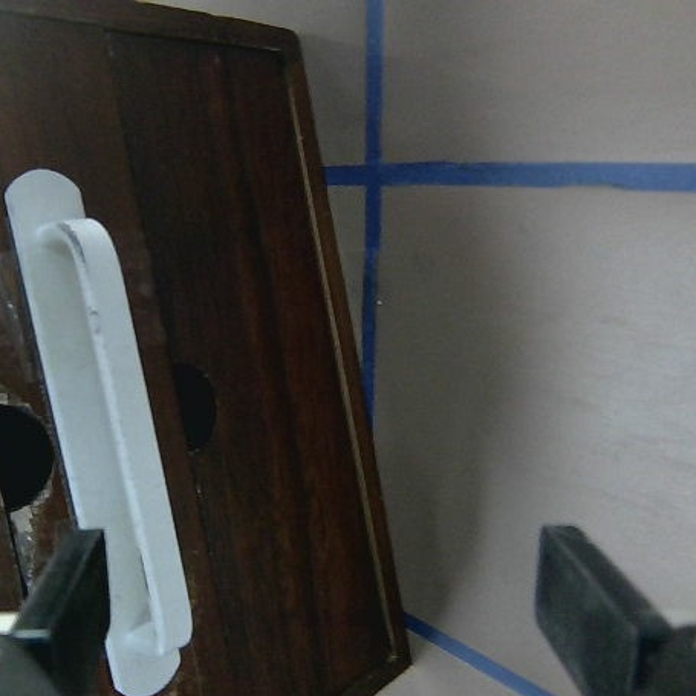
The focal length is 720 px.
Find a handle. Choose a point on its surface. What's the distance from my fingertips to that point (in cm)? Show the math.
Where the fingertips would meet: pixel (320, 538), depth: about 15.9 cm
Handle: pixel (68, 259), depth: about 25.6 cm
Forward = object depth - fingertip depth = 25.6 - 15.9 = 9.7 cm
Right of the fingertips: about -8.3 cm
Down from the fingertips: about -7.6 cm
Distance = sqrt(forward^2 + right^2 + down^2) = sqrt(9.7^2 + (-8.3)^2 + (-7.6)^2) = 14.9 cm
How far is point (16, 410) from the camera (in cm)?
25.9
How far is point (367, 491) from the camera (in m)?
0.377
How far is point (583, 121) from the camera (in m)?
0.272
